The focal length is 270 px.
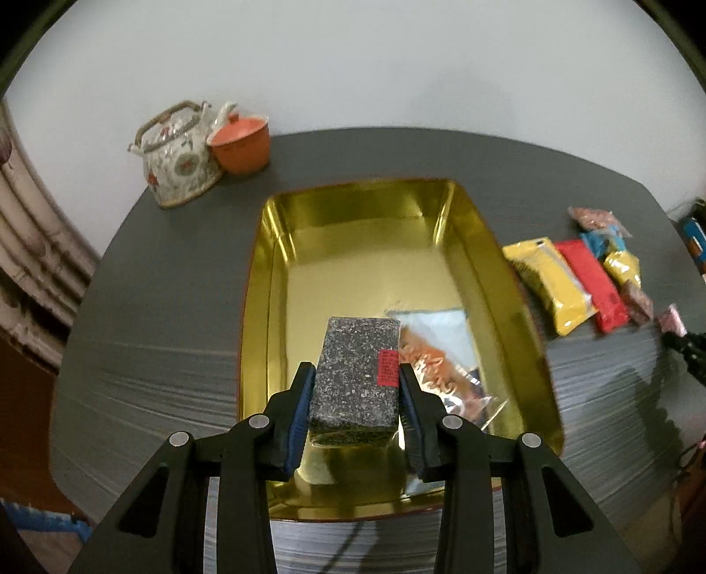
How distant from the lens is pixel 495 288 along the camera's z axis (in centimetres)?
18.7

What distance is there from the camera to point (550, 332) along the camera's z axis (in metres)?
0.186

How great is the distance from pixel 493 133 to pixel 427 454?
51.2 cm

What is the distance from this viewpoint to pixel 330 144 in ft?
1.191

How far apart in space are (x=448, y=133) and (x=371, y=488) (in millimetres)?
484

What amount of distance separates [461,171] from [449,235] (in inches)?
5.36

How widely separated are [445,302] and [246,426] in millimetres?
175

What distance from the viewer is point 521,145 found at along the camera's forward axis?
367mm

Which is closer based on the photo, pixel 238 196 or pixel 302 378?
pixel 302 378

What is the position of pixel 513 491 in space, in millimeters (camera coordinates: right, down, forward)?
(45, 54, 52)

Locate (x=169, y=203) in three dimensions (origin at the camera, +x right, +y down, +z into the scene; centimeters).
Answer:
(-26.4, -13.5, 30.9)

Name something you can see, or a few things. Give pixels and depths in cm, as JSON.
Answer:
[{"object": "shiny gold rectangular tin", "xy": [486, 247], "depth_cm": 19.1}]

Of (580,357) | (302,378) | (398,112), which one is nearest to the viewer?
(302,378)

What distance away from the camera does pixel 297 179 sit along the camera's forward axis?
0.315 m

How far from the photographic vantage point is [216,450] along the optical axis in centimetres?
6.5

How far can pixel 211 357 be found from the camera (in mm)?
194

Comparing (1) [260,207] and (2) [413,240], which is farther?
(1) [260,207]

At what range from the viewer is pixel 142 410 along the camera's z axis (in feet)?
0.549
